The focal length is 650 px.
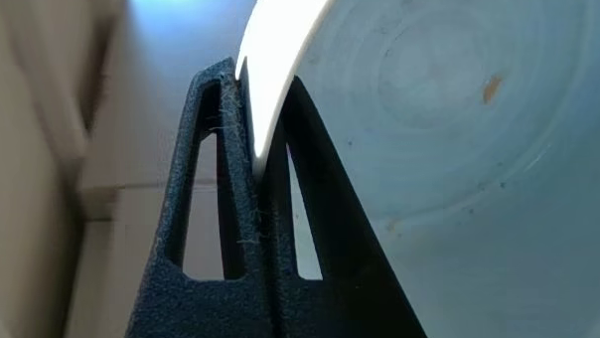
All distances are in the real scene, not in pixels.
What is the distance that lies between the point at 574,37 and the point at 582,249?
0.061 metres

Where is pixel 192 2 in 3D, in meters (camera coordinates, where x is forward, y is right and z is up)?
(0.750, -0.128, 0.198)

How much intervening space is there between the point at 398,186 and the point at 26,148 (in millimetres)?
345

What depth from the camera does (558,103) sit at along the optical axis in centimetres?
20.3

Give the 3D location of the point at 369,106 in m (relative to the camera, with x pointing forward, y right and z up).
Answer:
(0.189, 0.019, 0.018)

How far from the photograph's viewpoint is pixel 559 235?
0.207 meters

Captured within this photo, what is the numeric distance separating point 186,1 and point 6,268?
0.439m

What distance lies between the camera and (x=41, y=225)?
19.14 inches

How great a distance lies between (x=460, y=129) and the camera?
203 millimetres

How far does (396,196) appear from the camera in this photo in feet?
0.692

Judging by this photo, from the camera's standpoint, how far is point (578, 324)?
0.197 meters

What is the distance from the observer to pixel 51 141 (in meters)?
0.520

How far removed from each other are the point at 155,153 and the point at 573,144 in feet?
1.345

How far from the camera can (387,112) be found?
0.193m

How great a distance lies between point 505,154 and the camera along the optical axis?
8.35 inches

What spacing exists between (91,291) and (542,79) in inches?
15.71

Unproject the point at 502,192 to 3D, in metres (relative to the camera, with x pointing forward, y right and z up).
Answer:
(0.215, 0.061, -0.007)
